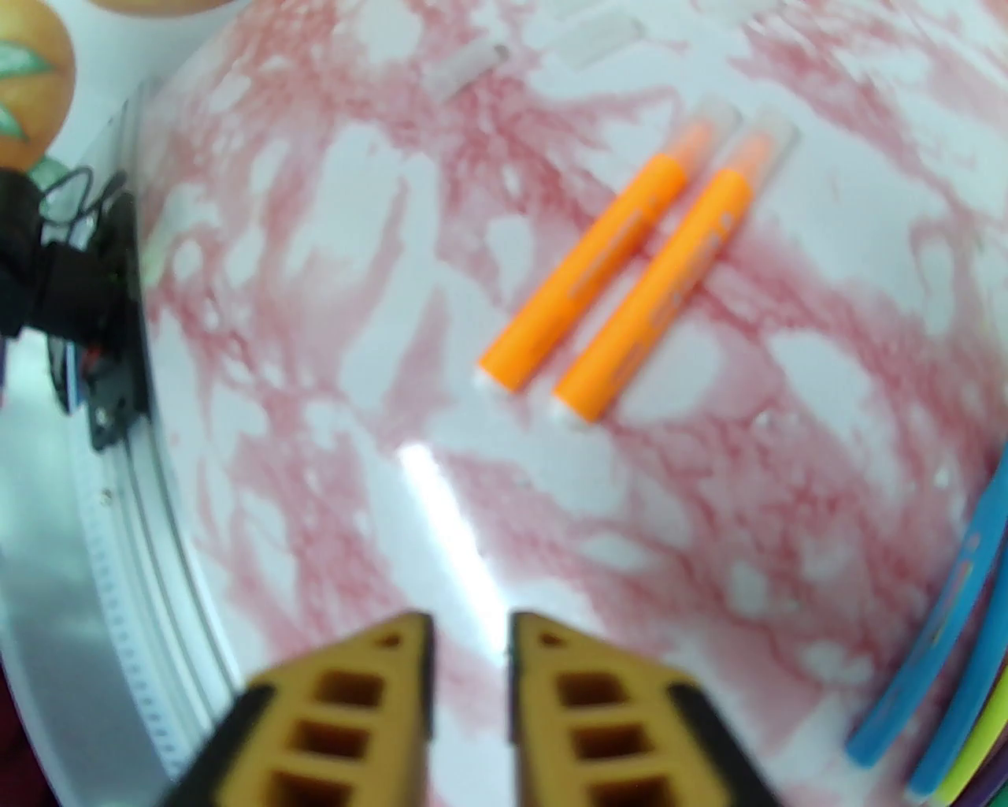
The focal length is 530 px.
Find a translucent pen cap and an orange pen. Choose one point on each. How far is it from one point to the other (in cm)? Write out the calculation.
Translucent pen cap: at (712, 121), depth ≈ 15.9 cm
Orange pen: at (547, 317), depth ≈ 15.8 cm
Difference in the image plane ≈ 9.9 cm
Depth difference = 15.9 − 15.8 = 0.1 cm
Distance = √(difference in the image plane² + depth difference²) = √(9.9² + 0.1²) = 9.9 cm
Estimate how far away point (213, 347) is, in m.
0.24
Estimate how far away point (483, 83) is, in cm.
20.3
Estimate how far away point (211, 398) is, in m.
0.23
